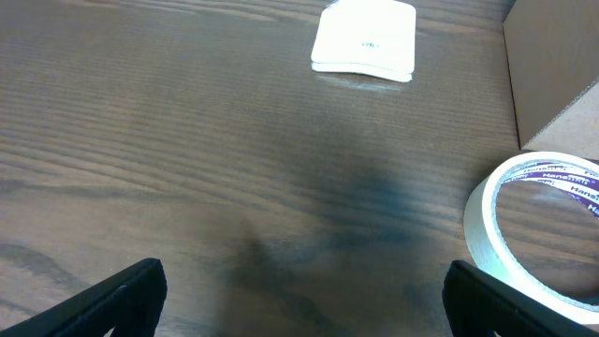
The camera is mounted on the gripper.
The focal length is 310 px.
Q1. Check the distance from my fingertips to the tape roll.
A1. Roughly 175 mm

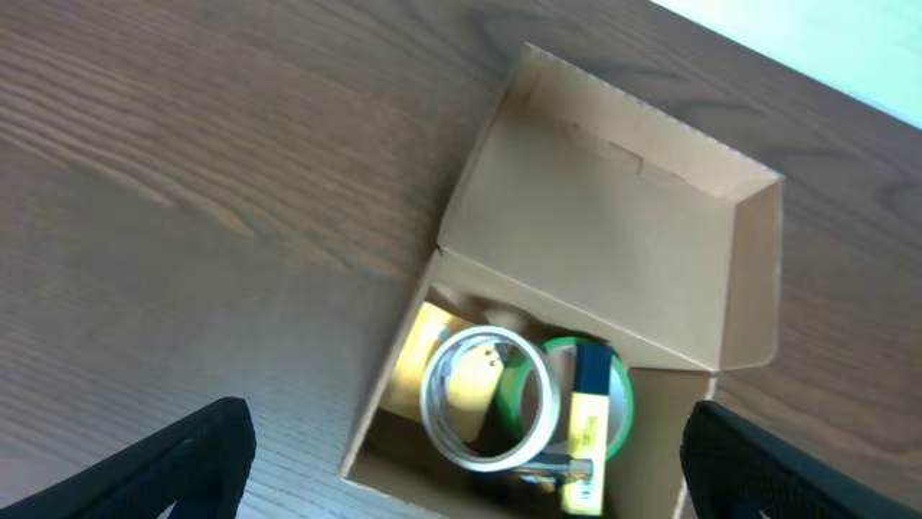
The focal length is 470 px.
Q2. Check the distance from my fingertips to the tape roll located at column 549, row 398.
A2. Roughly 182 mm

